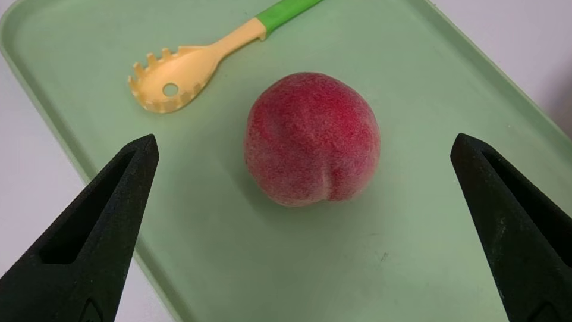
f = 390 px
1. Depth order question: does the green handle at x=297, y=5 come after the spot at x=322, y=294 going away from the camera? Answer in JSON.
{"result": true}
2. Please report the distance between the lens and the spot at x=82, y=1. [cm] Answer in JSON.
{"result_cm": 26.4}
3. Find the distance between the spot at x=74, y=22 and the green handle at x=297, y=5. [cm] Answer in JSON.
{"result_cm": 15.4}
